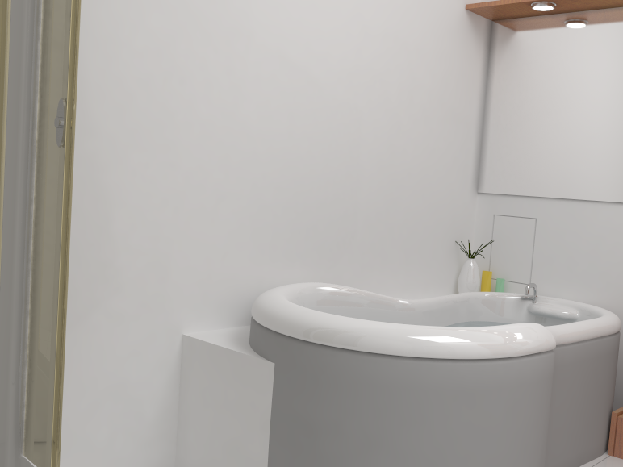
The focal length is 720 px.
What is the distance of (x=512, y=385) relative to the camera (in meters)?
2.00

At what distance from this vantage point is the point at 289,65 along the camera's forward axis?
266 centimetres

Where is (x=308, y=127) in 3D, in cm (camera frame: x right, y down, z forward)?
(-1, -41, 277)

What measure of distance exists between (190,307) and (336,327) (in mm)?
660

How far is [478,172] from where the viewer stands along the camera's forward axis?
3.71 metres

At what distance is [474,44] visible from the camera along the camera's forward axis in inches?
140

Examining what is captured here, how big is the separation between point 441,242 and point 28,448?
226 cm

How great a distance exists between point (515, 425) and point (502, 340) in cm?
26

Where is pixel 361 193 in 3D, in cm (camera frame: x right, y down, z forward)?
(22, -17, 304)

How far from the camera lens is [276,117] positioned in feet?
8.66

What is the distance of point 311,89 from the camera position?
276 cm

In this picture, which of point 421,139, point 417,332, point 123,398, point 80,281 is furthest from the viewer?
point 421,139

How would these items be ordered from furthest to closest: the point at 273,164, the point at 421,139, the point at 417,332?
the point at 421,139, the point at 273,164, the point at 417,332

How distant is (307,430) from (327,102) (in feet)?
4.40

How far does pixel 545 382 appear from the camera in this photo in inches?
84.3

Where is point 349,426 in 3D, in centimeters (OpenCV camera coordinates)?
(10, 53, 196)

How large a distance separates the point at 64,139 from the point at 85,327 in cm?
75

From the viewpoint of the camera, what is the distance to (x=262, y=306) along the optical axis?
2249mm

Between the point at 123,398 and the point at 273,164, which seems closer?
the point at 123,398

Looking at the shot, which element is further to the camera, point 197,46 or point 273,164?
point 273,164

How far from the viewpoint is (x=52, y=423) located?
1664 millimetres

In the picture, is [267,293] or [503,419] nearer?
[503,419]

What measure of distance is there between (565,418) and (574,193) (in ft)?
3.88
